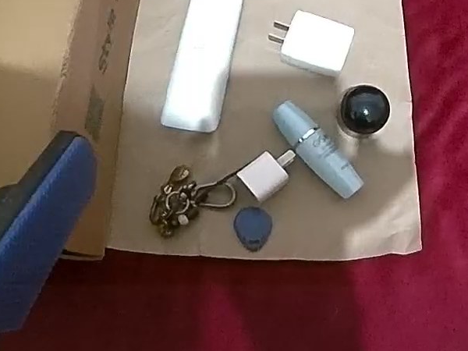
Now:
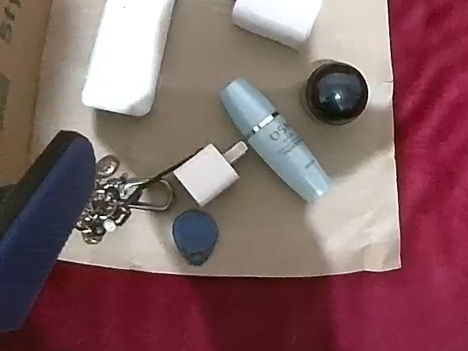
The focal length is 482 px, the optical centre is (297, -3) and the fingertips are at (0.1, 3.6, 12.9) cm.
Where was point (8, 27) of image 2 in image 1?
[104, 61]
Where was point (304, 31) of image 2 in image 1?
[338, 64]
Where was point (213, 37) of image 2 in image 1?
[266, 69]
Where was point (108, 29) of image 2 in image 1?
[182, 64]
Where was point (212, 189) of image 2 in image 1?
[268, 189]
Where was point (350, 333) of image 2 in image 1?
[382, 308]
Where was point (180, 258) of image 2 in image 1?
[240, 246]
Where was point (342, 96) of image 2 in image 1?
[369, 111]
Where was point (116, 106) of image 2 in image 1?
[189, 125]
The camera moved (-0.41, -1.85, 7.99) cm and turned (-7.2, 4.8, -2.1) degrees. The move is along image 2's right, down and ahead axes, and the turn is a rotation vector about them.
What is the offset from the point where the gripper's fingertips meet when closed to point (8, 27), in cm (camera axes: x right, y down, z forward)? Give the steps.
In image 1: (104, 61)
Lens distortion: too large to triangulate
Depth ≈ 24.1 cm
Right of the camera ≈ -16.6 cm
Down from the camera ≈ 1.7 cm
From the fingertips = (right, down, depth) - fingertips = (-16.6, 1.7, 24.1) - (0.1, 3.6, 12.9) = (-16.7, -1.9, 11.2) cm
Between the fingers? no
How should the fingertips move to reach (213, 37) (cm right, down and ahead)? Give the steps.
In image 1: (266, 69)
Lens distortion: small
Without the rotation = (266, 69) rotated by (7.2, -4.8, 2.1) degrees = (224, 6)
Disparity in y = 6 - 37 = -31 px
Pixels from centre = 6 - (-3) = 9 px
Depth = (focal length · move down - pixels from centre · move ahead) / disparity = (482 · (-1.85) - 9 · 7.99) / (-31) = (-891.7 - 71.91) / (-31) = -963.61 / (-31) = 31.1 cm
Right of the camera = (x - centre x) · depth / focal length = (213 - 297) · 31.1 / 482 = -5.4 cm
Down from the camera = (y - centre y) · depth / focal length = (37 - (-3)) · 31.1 / 482 = 2.6 cm
From the fingertips = (right, down, depth) - fingertips = (-5.4, 2.6, 31.1) - (0.1, 3.6, 12.9) = (-5.5, -1.0, 18.2) cm
Between the fingers? no
